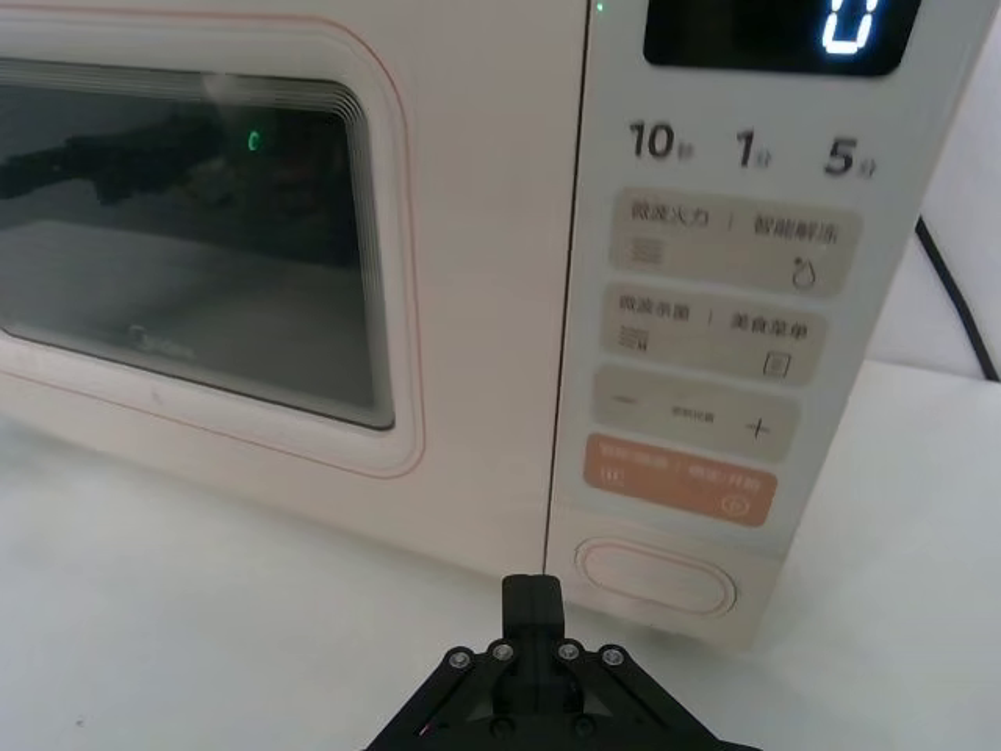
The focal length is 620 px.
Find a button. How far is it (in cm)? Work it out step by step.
Position in the image: (657, 579)
Endpoints: (578, 554), (734, 599)
Span in pixels = sqrt((734 - 578)**2 + (599 - 554)**2) = 162 px
Real span ~ 5.7 cm
Depth = focal length * real span / span in pixels = 620 * 5.7 / 162 = 21.8 cm
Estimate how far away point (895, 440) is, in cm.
36.6
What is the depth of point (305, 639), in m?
0.250
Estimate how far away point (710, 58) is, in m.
0.137
